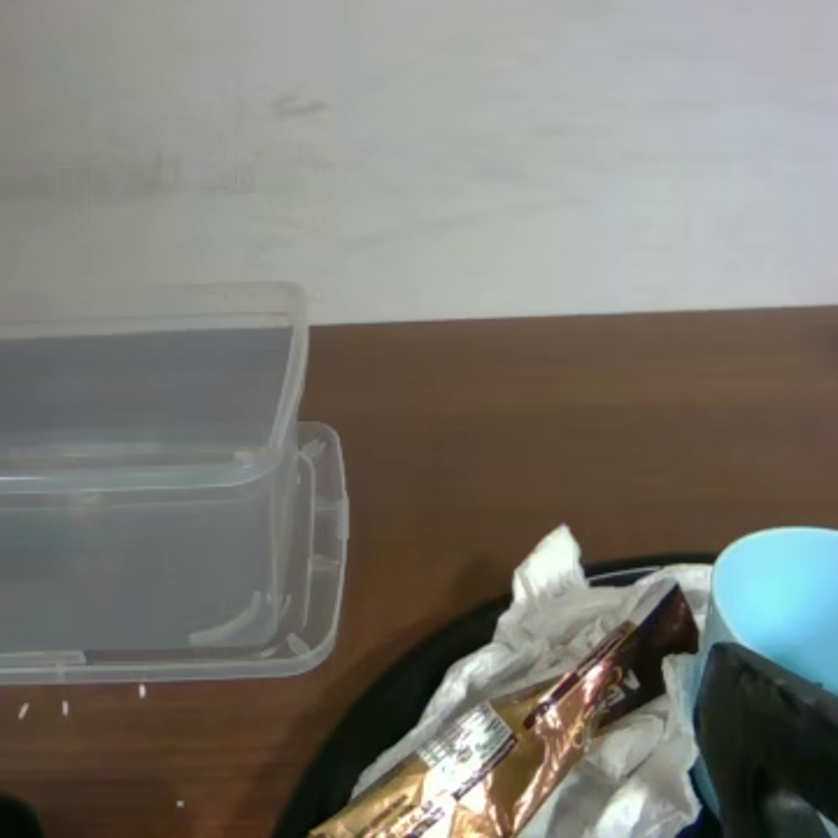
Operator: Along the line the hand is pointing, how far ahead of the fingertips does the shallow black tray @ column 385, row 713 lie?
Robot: Roughly 131 millimetres
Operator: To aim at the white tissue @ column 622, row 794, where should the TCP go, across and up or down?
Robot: Right: 92 millimetres, then down: 141 millimetres
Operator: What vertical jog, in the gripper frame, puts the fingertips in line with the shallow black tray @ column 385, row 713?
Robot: Down: 147 millimetres
